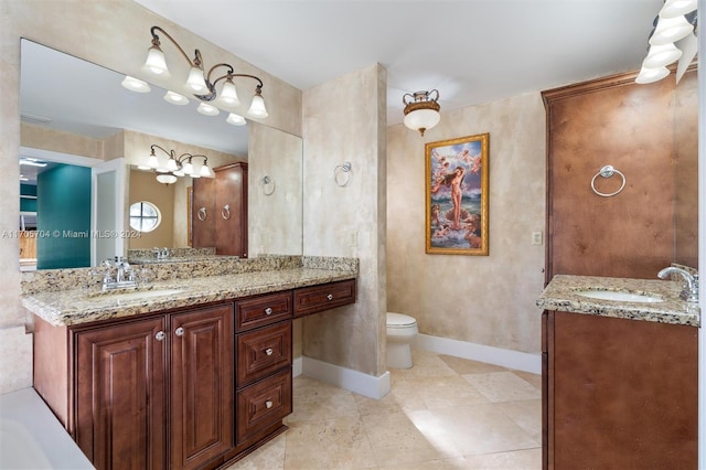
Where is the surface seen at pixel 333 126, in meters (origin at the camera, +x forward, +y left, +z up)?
(2.52, 0.15, 0.85)

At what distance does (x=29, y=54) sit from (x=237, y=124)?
106 centimetres

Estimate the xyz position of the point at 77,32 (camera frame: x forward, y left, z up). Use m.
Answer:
(1.51, 1.29, 0.95)

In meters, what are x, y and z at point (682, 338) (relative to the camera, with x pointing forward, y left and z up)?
(1.11, -1.14, -0.36)

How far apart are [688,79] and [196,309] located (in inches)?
111

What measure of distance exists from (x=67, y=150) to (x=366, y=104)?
5.79 ft

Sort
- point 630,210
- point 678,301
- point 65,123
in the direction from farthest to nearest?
point 630,210 > point 65,123 > point 678,301

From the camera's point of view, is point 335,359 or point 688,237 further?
point 335,359

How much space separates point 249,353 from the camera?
5.47ft

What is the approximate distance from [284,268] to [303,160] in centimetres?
91

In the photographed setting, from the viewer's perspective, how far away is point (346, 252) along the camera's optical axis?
96.7 inches

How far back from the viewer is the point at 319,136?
2607 millimetres

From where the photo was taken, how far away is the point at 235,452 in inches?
64.8

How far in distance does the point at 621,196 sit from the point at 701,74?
4.08ft

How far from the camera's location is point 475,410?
2.14 meters

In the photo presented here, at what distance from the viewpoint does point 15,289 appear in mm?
1355

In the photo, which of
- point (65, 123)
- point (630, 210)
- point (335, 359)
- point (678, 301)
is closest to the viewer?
point (678, 301)

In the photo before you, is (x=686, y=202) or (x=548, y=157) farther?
(x=548, y=157)

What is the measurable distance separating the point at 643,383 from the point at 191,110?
2.59 m

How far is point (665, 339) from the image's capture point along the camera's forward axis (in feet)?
3.71

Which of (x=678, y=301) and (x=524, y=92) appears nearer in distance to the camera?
(x=678, y=301)

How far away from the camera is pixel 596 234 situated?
2021mm

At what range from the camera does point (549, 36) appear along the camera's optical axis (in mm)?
1978
